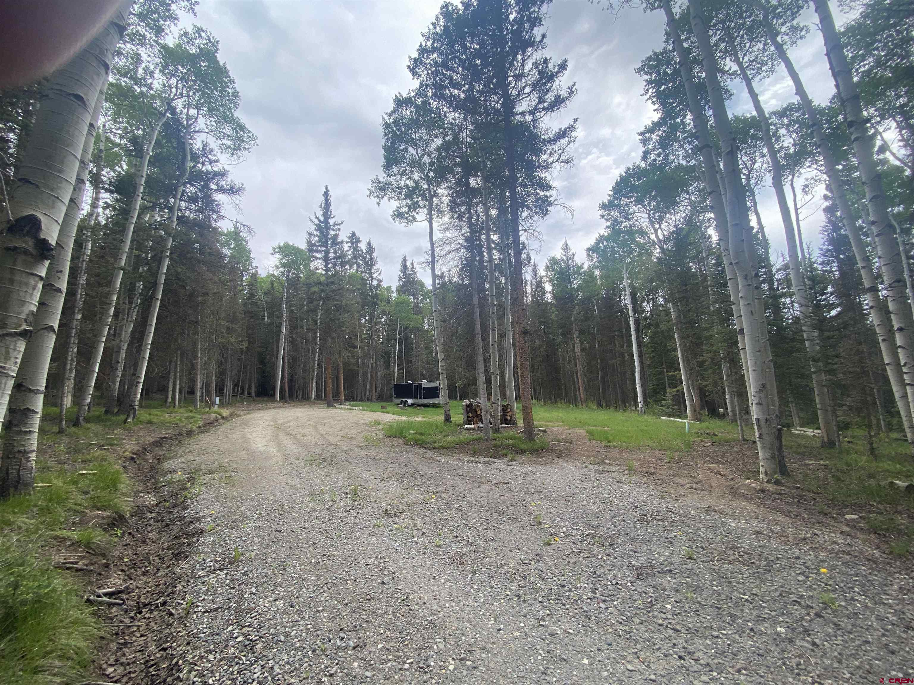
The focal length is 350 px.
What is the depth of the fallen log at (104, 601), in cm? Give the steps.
Endpoints: (85, 598), (123, 604)
Physical span ≈ 28.8 cm
Span in the image = √((123 - 85)² + (604 - 598)²) = 38 px
Depth = focal length × physical span / span in the image = 350 × 28.8 / 38 = 265.3 cm
